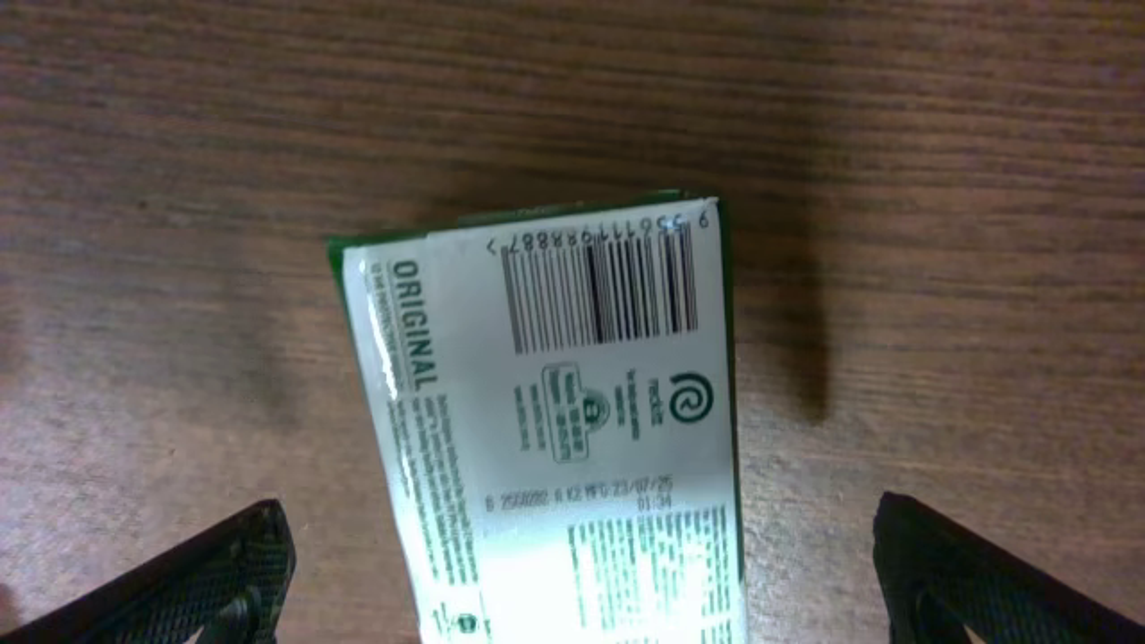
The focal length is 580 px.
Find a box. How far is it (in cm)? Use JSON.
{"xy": [542, 319], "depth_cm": 7.9}
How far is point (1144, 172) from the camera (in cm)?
10.2
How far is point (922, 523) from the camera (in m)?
0.082
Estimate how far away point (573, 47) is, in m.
0.097
